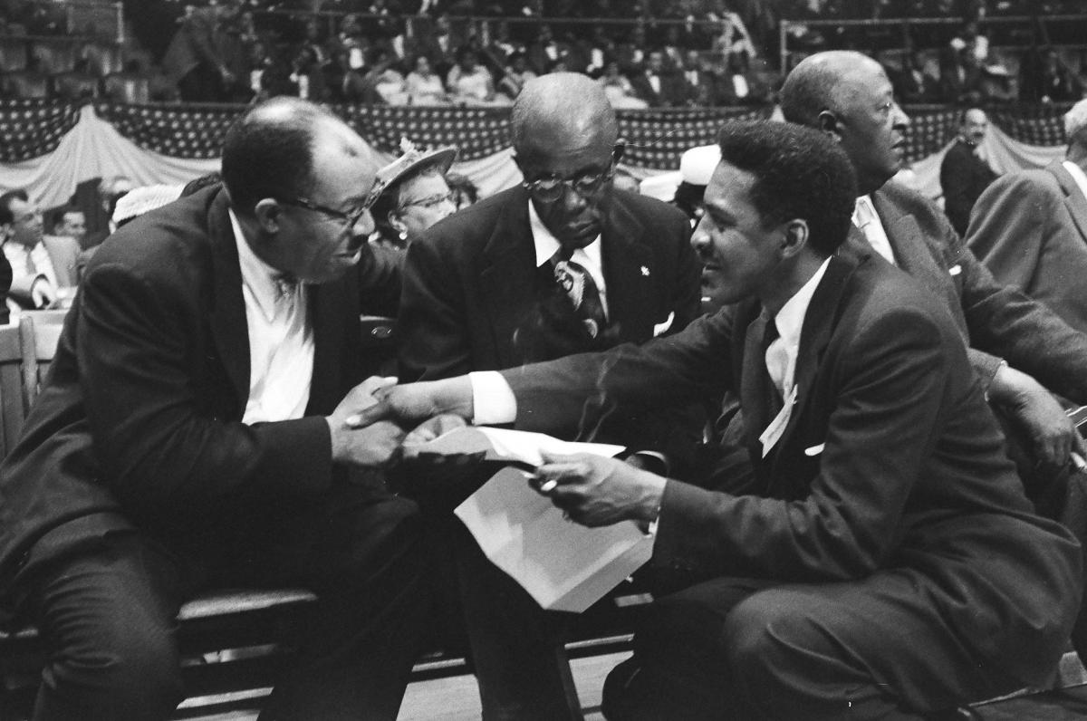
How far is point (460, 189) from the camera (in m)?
9.164
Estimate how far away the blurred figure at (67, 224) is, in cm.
1072.7
